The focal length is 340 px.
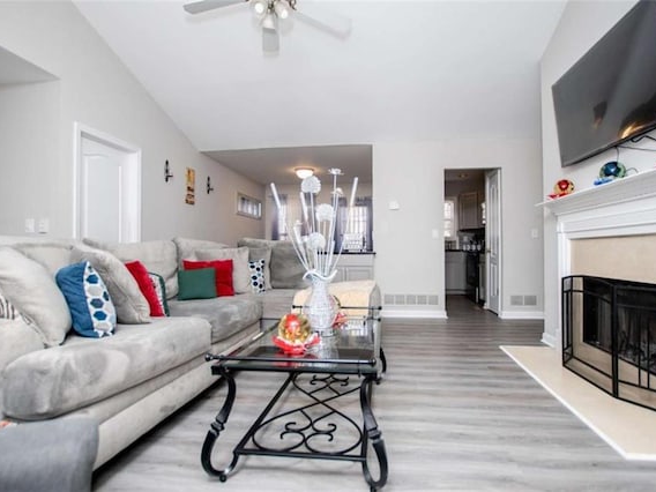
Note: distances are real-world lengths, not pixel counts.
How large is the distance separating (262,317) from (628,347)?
2.75 metres

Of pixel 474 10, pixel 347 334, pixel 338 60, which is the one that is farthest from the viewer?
pixel 338 60

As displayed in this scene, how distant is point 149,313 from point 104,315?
1.37 feet

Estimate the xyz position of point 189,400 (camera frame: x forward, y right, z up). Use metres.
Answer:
(1.94, -0.76, -0.86)

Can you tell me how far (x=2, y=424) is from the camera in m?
1.02

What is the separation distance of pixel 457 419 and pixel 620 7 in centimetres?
284

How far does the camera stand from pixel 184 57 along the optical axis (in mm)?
3626

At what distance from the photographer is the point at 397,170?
475cm

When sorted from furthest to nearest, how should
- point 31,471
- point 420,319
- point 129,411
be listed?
point 420,319 → point 129,411 → point 31,471

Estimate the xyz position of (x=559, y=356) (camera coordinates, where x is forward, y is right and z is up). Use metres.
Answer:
(2.82, 1.95, -0.92)

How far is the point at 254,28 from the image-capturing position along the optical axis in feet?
11.0

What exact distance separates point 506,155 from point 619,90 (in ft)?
8.23

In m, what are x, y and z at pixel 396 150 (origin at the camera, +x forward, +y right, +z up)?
(4.75, 0.96, 1.33)

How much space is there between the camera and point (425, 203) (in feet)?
15.4

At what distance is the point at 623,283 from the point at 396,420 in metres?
1.70

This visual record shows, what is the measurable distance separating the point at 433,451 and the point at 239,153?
15.4 ft

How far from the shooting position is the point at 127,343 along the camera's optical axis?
152 centimetres

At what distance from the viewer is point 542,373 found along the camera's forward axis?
2.43 m

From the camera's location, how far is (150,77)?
151 inches

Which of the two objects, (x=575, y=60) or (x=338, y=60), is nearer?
(x=575, y=60)

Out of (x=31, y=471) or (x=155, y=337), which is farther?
(x=155, y=337)

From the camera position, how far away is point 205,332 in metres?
2.09
